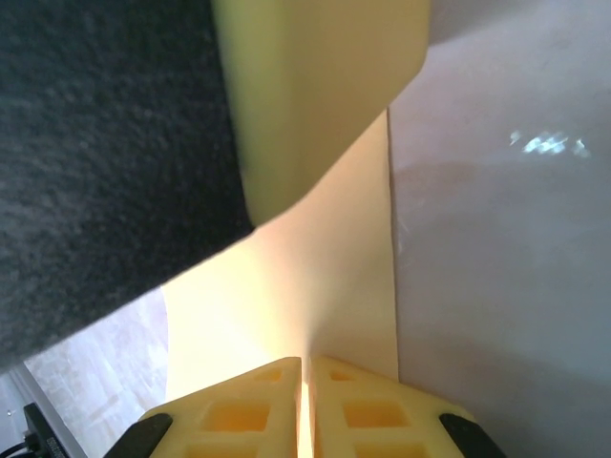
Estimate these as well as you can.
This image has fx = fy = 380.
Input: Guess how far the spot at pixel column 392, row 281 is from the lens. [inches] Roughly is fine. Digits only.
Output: 3
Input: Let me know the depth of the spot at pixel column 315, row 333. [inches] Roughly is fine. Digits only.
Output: 4
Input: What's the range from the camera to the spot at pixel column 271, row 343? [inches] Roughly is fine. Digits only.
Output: 4
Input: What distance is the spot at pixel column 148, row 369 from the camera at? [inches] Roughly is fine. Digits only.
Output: 7
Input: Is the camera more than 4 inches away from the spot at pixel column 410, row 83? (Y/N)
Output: N
